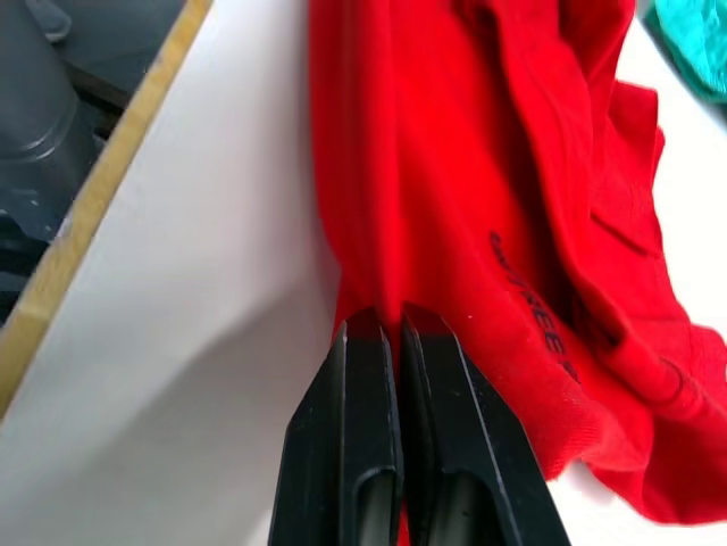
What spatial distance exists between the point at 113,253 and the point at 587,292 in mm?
149

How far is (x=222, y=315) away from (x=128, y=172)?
4.6 cm

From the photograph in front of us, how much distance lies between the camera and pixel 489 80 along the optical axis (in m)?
0.187

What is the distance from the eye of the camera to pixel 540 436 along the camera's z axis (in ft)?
0.308

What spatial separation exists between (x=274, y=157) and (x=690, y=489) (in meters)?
0.193

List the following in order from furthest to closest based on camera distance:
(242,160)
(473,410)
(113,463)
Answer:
(242,160)
(113,463)
(473,410)

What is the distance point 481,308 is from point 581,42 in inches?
8.08

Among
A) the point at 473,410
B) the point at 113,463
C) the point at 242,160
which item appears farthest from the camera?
the point at 242,160

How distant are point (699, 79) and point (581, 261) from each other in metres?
0.356

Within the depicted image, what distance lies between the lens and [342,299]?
0.366 ft

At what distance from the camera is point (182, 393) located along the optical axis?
0.345 feet

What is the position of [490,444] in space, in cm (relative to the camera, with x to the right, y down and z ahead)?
(1.7, 2.4, 6.1)

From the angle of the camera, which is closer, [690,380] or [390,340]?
[390,340]

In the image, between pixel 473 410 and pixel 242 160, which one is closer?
pixel 473 410

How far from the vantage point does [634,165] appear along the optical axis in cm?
25.9

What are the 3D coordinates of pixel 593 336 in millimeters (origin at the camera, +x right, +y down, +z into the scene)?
(82, 24, 158)

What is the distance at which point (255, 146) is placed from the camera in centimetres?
14.4

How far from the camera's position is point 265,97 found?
0.503 ft

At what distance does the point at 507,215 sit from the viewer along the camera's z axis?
16.9 centimetres

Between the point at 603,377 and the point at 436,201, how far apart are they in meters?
0.096

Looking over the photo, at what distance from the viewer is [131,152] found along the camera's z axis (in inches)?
4.78

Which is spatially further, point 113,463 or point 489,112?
point 489,112

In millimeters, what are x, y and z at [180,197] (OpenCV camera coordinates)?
(-51, -20, 124)
